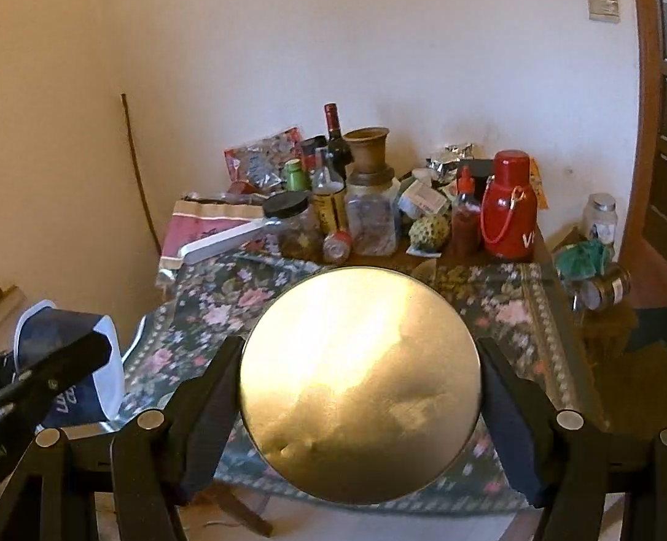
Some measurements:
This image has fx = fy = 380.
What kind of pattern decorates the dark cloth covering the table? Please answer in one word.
Floral
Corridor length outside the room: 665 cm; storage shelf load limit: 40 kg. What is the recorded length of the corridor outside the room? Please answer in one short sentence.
The corridor outside the room is recorded as 665 cm long.
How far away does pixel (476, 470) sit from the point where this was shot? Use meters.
0.347
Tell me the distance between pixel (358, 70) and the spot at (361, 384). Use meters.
0.880
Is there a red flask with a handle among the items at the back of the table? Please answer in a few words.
Yes, there is.
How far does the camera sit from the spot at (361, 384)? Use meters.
0.098
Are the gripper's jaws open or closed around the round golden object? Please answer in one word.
Closed
